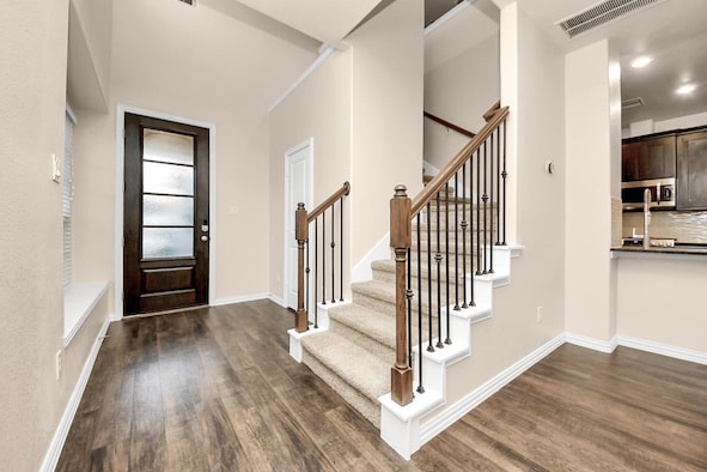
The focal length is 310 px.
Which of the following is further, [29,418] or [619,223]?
[619,223]

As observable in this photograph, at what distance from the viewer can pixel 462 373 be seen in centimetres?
185

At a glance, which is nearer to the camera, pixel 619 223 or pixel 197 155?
pixel 619 223

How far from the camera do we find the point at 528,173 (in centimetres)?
246

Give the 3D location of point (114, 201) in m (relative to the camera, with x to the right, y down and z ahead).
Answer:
(-2.82, -0.41, 3.52)

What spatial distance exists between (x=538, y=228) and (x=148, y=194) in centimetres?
426

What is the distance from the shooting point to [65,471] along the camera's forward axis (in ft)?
4.55

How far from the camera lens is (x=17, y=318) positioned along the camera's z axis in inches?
42.7

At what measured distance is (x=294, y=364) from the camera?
8.10 ft

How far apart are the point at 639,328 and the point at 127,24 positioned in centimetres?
580

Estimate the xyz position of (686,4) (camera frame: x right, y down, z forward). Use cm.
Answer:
(244, -171, 231)

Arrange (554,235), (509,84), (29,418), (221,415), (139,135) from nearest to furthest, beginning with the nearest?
1. (29,418)
2. (221,415)
3. (509,84)
4. (554,235)
5. (139,135)

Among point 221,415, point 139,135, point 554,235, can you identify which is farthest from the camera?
point 139,135

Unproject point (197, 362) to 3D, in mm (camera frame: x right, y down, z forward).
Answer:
(-1267, 1020, 2481)

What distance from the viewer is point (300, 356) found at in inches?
98.9

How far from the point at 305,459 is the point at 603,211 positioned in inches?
121

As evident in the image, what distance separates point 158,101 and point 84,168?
1.17 m

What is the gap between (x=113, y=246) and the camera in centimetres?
353

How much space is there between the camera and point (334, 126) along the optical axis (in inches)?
122

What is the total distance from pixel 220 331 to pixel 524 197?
311 centimetres

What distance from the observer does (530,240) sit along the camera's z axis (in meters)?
2.52

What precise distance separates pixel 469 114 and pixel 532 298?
8.20ft

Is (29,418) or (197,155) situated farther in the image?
(197,155)
